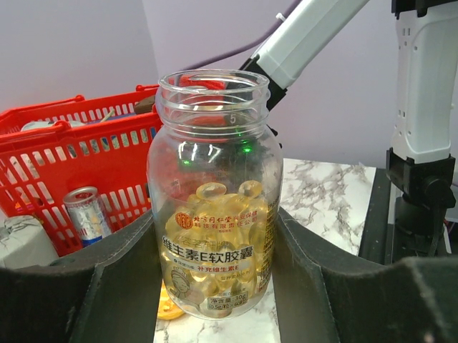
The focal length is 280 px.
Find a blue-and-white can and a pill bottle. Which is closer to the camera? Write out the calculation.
Blue-and-white can: at (84, 206), depth ≈ 42.6 cm
Pill bottle: at (215, 171), depth ≈ 8.5 cm
Depths: 8.5 < 42.6
Closer: pill bottle
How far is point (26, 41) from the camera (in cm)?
63.1
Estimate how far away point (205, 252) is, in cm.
9.3
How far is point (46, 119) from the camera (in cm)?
64.8
